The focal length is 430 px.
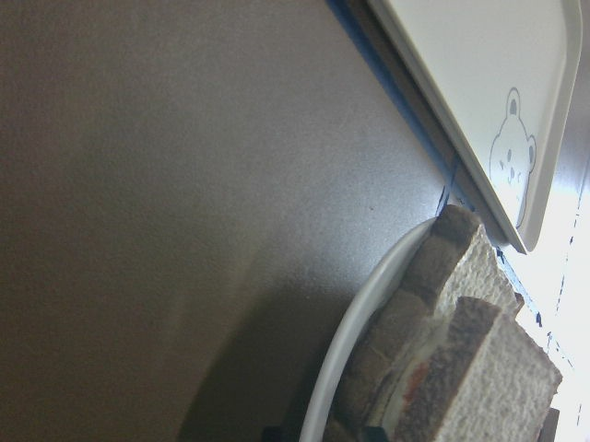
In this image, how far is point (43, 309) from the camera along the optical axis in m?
0.103

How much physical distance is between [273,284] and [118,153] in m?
0.073

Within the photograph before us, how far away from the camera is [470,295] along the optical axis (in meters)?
0.179

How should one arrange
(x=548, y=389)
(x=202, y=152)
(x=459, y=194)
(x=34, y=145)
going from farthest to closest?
(x=459, y=194)
(x=548, y=389)
(x=202, y=152)
(x=34, y=145)

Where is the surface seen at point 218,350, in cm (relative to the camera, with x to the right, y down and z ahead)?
(-2.6, 4.2, 14.3)

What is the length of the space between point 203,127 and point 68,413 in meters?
0.086

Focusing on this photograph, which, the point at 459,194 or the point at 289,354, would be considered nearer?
the point at 289,354

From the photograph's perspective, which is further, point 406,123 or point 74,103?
point 406,123

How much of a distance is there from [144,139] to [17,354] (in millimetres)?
61

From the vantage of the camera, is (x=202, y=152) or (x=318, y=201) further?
(x=318, y=201)

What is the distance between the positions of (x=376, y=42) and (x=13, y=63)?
0.147 m

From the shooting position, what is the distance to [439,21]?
235 millimetres

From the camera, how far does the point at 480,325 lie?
15.1cm

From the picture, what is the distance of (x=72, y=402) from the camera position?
11.0cm

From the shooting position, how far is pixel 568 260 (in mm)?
554

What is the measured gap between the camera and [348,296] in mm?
196

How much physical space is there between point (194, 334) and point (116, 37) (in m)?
0.088

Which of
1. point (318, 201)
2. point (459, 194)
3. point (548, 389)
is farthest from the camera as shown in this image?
point (459, 194)

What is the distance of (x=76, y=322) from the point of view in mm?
109

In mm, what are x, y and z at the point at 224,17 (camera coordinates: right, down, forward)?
(-22, -64, 132)

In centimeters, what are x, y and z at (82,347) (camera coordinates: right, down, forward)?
(-5.5, 3.2, 11.0)

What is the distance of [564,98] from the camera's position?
1.410 ft

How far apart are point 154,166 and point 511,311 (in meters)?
0.193
